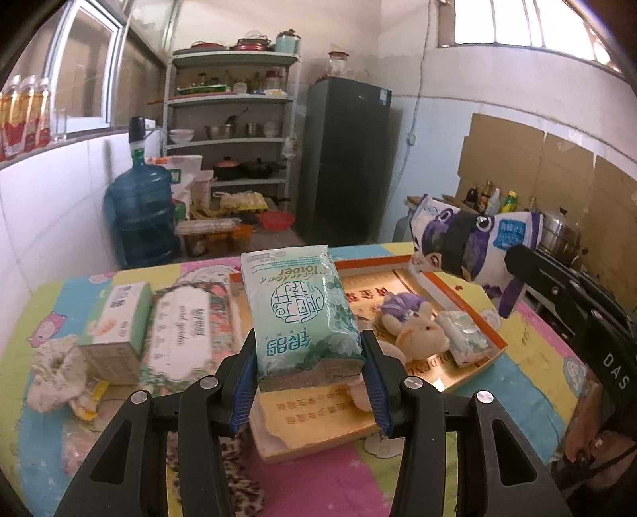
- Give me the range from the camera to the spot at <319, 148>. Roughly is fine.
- 172 centimeters
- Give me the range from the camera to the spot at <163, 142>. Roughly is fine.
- 135 centimeters
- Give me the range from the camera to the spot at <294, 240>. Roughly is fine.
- 112 centimeters
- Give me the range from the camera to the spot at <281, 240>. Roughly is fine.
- 110 centimeters
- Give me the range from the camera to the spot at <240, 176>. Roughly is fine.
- 181 centimeters
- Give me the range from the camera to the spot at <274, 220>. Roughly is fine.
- 121 centimeters
